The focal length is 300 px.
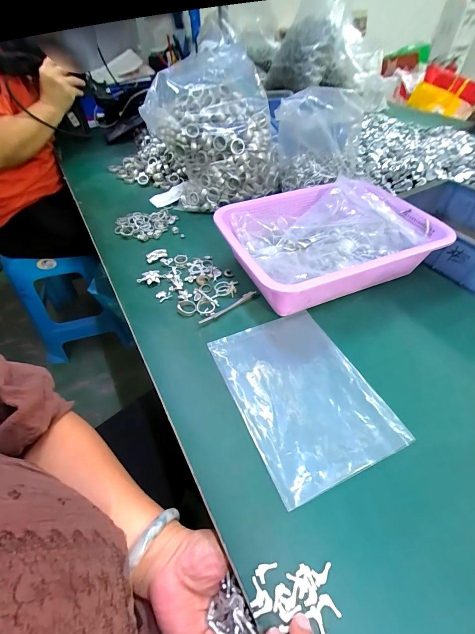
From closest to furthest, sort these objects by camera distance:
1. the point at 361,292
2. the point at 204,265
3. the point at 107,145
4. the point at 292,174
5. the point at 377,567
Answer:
the point at 377,567
the point at 361,292
the point at 204,265
the point at 292,174
the point at 107,145

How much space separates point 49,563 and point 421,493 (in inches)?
11.38

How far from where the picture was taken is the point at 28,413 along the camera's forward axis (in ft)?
0.785

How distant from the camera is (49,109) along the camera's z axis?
70.9 cm

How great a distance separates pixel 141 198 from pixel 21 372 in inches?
19.66

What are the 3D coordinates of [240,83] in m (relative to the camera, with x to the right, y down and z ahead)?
(0.005, -0.428, 0.542)

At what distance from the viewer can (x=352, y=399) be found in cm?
32.4

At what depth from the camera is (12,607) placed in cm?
13.0

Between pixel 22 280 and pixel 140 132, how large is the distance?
1.982ft

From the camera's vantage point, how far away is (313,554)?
9.29 inches

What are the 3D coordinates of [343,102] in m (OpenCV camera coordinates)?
(0.191, -0.387, 0.534)

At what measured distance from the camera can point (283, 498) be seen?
260mm

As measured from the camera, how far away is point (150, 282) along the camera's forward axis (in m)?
0.458

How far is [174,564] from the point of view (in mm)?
248

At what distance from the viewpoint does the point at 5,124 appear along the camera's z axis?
0.681 metres

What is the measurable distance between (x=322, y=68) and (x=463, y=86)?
1.118m

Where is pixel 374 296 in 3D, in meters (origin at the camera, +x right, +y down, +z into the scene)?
(0.202, -0.031, 0.437)

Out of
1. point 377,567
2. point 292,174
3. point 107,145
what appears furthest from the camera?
point 107,145

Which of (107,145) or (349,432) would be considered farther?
(107,145)

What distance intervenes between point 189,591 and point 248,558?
0.058 meters

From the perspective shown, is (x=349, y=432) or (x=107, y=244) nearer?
(x=349, y=432)

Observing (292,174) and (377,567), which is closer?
(377,567)

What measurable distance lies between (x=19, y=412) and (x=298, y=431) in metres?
0.248
